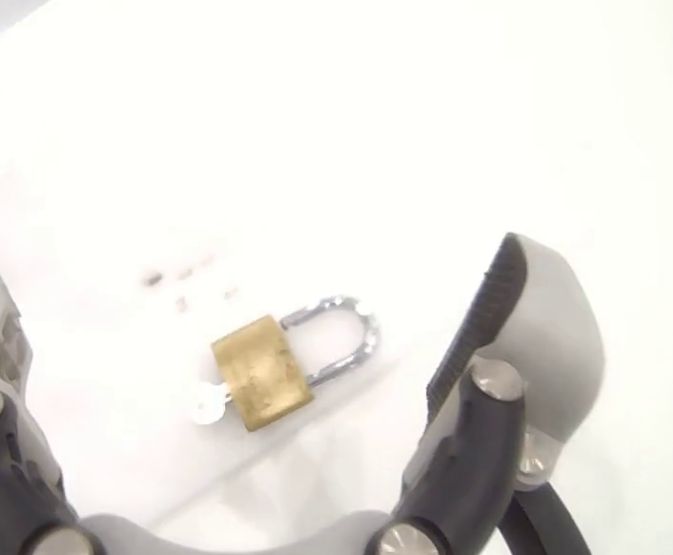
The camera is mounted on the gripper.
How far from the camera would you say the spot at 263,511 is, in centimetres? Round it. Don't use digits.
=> twenty centimetres
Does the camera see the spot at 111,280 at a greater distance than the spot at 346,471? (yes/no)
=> yes
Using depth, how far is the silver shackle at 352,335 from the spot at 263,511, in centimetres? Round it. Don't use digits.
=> nine centimetres
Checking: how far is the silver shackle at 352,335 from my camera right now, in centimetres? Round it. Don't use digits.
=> twenty-three centimetres
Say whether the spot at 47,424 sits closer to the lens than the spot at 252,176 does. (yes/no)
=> yes
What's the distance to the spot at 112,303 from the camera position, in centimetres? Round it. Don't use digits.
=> twenty-four centimetres
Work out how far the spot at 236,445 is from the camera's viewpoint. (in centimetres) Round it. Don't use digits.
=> twenty-one centimetres
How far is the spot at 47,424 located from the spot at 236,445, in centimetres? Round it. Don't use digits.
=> ten centimetres
